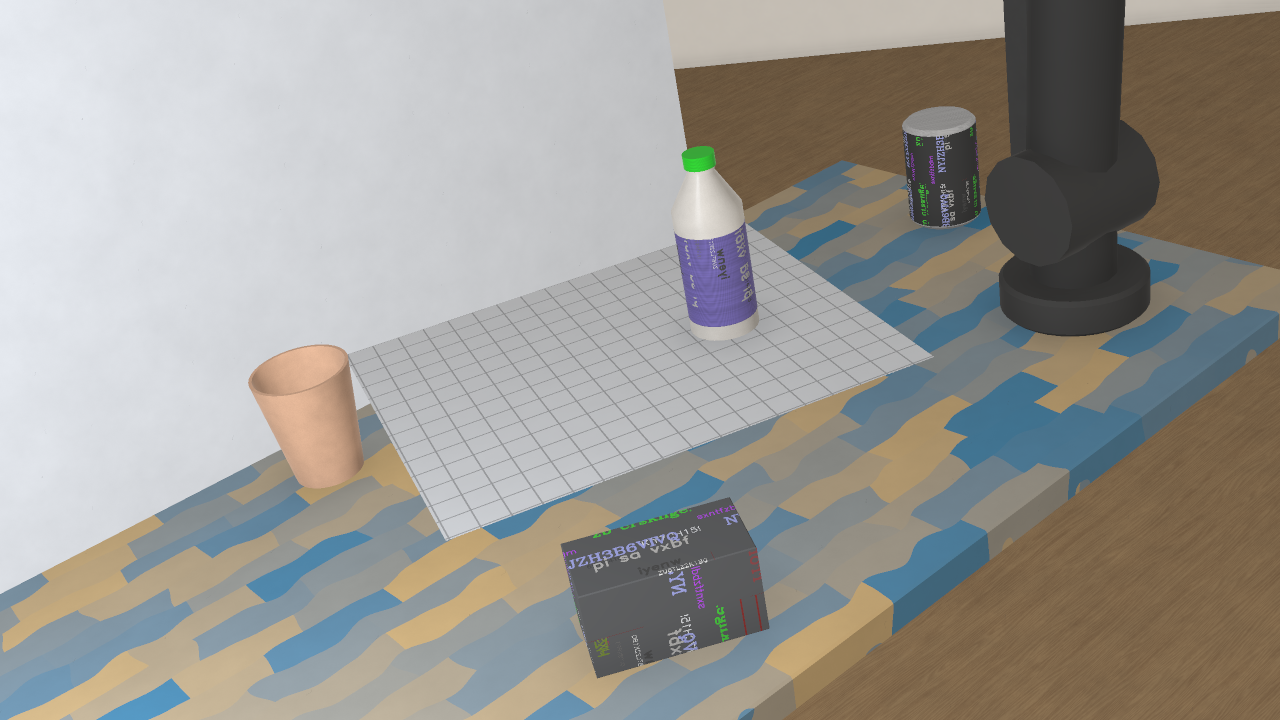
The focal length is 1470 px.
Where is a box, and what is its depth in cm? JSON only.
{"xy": [666, 586], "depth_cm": 98.7}
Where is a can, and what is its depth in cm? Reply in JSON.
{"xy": [942, 167], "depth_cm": 148.9}
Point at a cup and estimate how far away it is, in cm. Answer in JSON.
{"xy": [312, 413], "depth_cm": 124.2}
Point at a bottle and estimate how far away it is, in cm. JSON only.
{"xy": [713, 251], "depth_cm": 135.3}
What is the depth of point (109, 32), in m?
1.456
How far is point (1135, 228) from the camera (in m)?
3.063
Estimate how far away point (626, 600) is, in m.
0.985
